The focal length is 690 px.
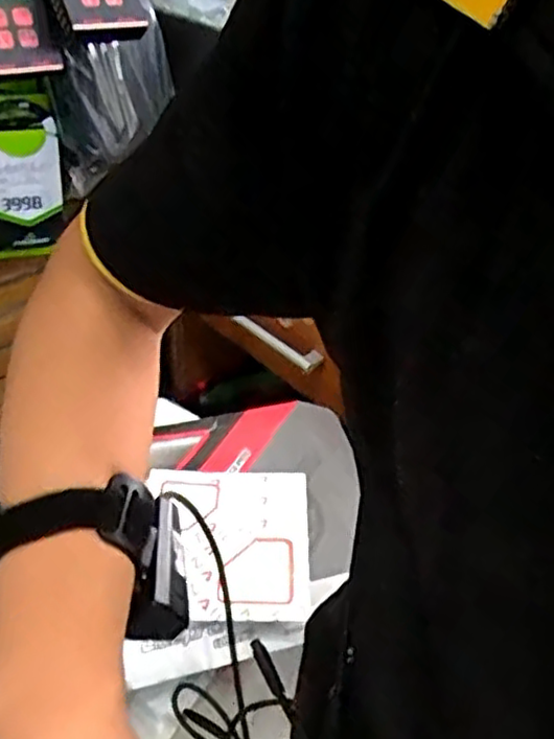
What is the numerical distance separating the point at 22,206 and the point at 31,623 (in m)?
0.748

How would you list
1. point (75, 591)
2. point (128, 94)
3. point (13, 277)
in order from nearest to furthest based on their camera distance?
point (75, 591) → point (128, 94) → point (13, 277)

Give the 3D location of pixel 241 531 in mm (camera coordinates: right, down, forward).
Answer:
(-35, 164, 732)

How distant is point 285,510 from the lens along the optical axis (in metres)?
0.752

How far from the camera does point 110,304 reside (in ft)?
1.267

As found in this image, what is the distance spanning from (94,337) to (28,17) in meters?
0.596

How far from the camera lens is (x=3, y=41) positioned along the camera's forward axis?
770 mm

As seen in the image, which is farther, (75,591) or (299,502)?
(299,502)

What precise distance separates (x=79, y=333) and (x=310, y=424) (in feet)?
1.628

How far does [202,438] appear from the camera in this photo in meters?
0.833

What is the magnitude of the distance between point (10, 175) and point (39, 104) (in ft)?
0.339

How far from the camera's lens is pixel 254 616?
25.95 inches

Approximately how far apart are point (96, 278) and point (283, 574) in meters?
0.410

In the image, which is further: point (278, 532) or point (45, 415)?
point (278, 532)

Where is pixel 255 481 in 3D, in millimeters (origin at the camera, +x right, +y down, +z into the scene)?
(-23, 122, 780)

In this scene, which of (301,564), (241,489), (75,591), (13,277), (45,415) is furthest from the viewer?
(13,277)

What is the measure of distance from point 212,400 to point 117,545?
97.3 cm

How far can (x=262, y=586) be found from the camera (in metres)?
0.681

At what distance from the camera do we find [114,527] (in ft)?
1.105

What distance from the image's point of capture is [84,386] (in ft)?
1.225

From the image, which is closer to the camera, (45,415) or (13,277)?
(45,415)

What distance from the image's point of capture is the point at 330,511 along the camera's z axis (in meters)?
0.754

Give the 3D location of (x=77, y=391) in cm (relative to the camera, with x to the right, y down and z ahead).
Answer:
(-10.4, 1.1, 37.1)
